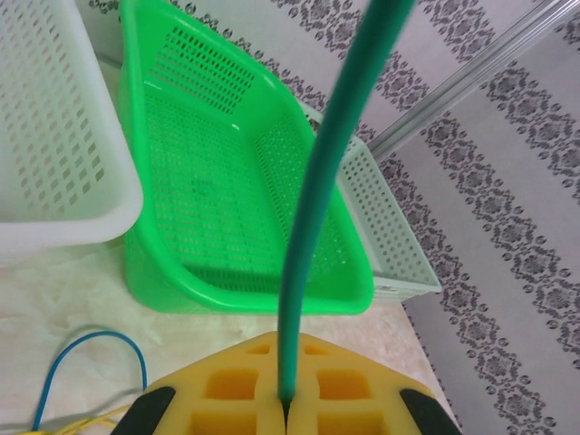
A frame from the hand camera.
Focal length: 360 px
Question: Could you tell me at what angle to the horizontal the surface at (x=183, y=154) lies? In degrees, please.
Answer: 1

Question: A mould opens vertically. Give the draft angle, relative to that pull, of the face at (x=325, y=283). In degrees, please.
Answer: 7

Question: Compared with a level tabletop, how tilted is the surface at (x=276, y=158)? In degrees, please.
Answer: 78

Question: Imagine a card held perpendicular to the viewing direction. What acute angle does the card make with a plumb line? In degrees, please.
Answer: 30

